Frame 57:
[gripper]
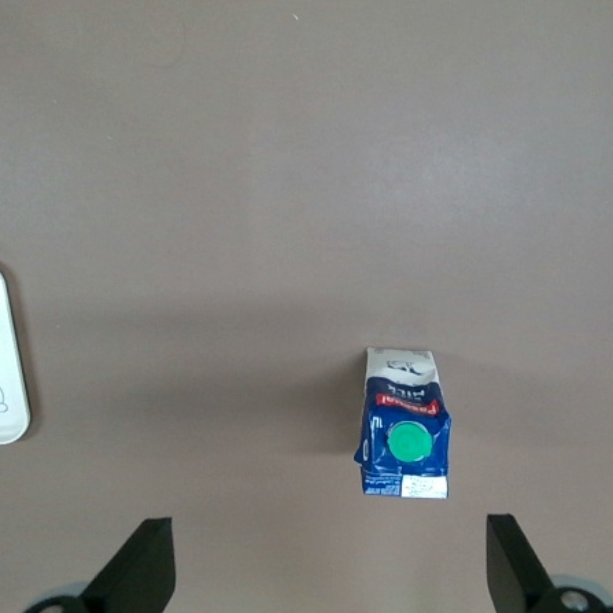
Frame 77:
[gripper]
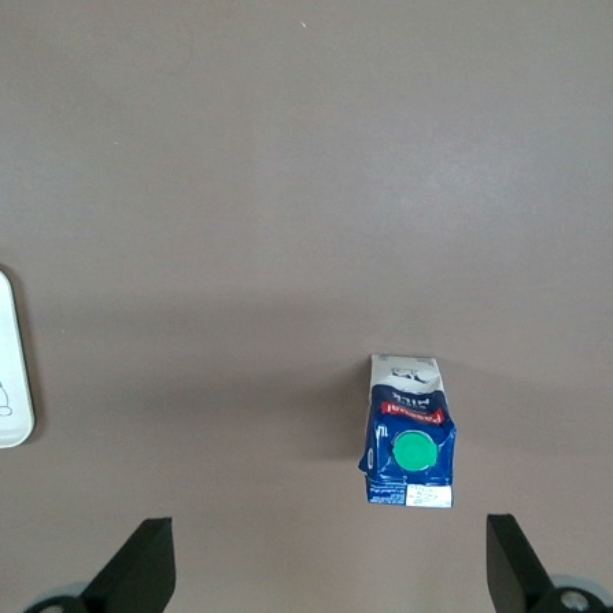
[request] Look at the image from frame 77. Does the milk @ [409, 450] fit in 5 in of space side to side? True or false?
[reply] True.
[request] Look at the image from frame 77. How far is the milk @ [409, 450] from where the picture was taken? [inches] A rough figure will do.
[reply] Seen from the camera, the milk @ [409, 450] lies at a depth of 17 in.
